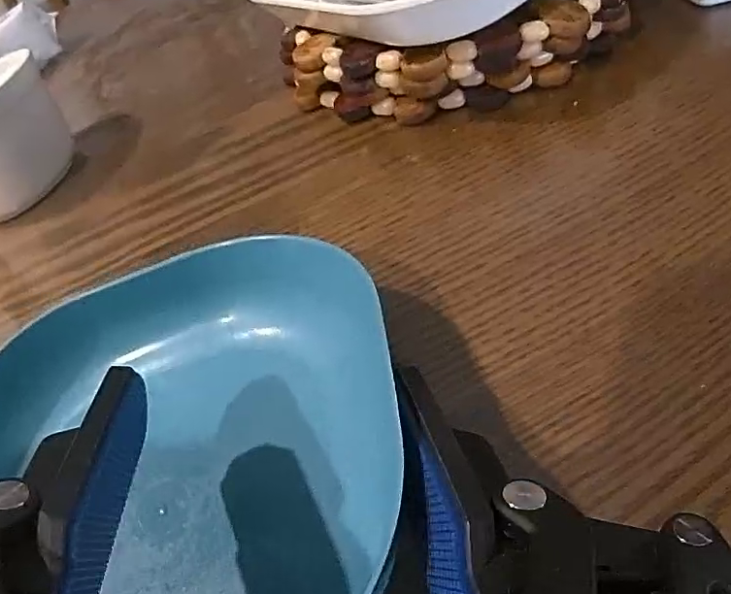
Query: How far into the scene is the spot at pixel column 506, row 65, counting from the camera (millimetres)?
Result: 180 millimetres
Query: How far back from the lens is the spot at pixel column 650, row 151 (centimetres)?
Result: 15.9 centimetres
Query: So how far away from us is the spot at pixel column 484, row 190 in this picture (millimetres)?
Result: 171 millimetres
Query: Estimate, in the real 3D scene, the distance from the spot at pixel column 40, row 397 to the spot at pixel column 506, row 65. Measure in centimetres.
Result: 17.7 centimetres
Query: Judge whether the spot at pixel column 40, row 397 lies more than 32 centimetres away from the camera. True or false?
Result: false
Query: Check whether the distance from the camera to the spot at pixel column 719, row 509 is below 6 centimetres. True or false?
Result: false
